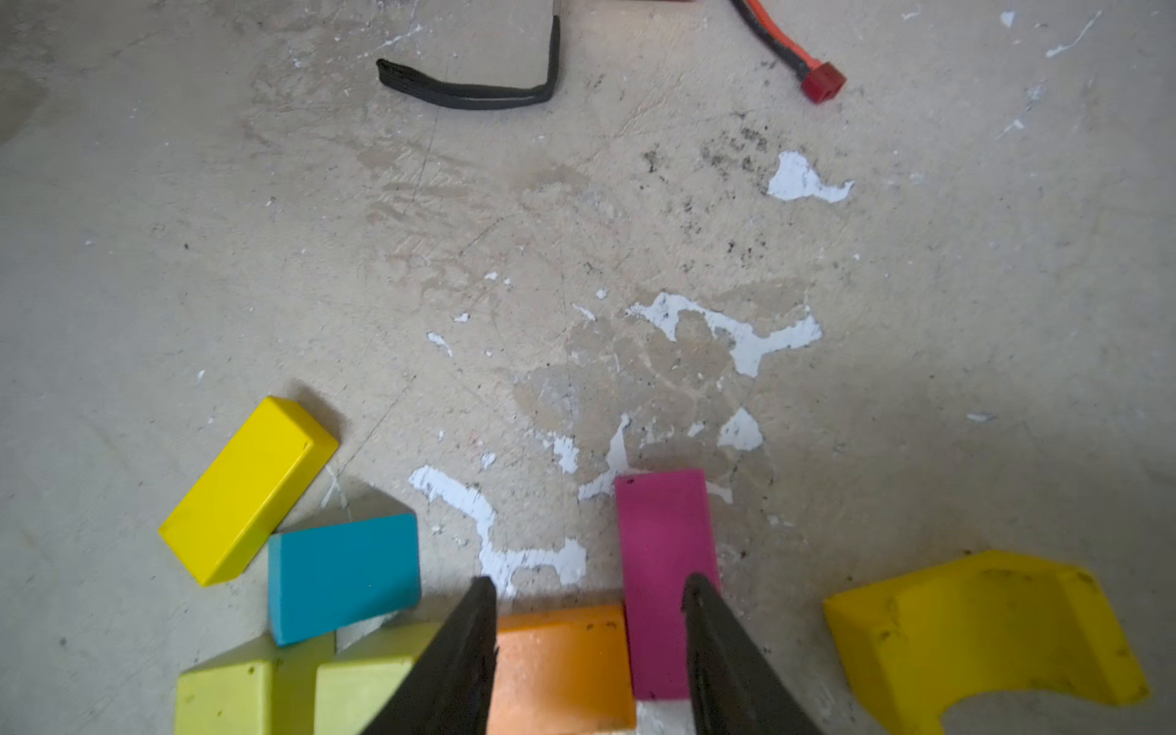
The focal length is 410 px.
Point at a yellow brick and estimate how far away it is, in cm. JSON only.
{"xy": [248, 490], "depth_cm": 14.5}
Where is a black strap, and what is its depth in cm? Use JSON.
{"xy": [470, 92], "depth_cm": 18.4}
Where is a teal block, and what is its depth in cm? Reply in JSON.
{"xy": [343, 576], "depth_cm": 13.3}
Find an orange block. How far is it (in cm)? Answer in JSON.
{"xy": [559, 668], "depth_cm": 12.4}
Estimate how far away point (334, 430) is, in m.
0.16
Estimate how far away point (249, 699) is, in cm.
11.7
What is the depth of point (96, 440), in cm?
17.3
